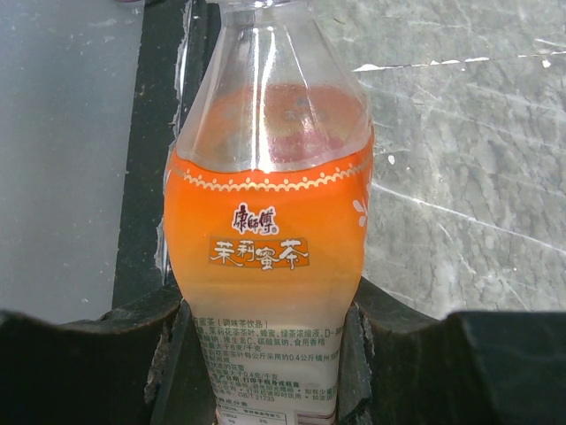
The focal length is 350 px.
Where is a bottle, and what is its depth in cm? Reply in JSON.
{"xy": [268, 179], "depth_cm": 7.9}
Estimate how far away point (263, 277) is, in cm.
7.9
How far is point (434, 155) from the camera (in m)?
0.28
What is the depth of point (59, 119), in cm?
37.4
